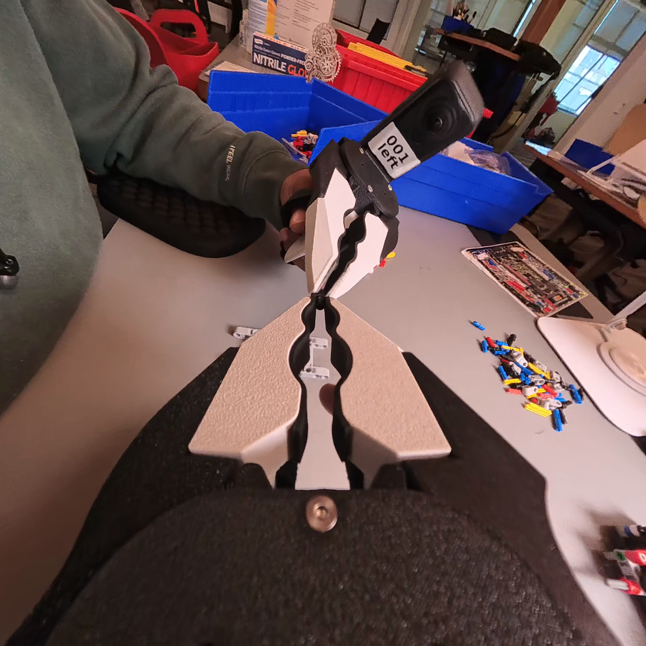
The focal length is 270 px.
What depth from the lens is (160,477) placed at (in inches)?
2.30

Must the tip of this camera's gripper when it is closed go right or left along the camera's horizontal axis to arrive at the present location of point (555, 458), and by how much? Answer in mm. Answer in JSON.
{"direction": "right", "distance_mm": 216}

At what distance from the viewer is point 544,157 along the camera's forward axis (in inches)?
65.70

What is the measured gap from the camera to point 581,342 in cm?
38.2

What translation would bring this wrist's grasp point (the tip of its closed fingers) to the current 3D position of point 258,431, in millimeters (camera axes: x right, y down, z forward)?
(-16, 42, -85)

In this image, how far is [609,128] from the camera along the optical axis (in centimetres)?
359.1

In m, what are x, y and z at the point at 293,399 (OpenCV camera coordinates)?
(-0.008, 0.022, 0.076)

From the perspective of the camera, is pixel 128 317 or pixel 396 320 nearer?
pixel 128 317

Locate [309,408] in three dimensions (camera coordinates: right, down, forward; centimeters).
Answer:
(-1.1, 7.0, 22.1)

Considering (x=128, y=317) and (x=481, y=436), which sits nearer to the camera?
(x=481, y=436)

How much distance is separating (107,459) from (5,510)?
0.146 ft

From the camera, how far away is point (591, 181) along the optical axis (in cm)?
144.8

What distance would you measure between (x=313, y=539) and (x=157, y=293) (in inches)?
10.47

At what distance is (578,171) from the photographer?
1564 mm

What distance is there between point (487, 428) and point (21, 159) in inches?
11.70

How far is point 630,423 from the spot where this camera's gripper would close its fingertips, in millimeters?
395

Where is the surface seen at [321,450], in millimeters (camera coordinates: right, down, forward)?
(-1, 95, 203)

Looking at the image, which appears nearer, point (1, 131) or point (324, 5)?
point (1, 131)

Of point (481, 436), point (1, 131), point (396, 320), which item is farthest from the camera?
point (396, 320)

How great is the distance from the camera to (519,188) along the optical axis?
48.3cm

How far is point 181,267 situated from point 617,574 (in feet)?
1.464

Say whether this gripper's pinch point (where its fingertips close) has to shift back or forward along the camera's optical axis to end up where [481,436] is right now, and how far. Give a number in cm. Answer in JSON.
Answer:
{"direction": "back", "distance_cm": 8.6}

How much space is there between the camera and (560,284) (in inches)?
19.43

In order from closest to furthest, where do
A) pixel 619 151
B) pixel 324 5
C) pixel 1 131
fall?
1. pixel 1 131
2. pixel 324 5
3. pixel 619 151

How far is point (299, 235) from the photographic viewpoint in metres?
0.227

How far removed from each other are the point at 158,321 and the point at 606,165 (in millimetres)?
2516

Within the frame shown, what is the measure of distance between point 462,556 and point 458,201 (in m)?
0.586
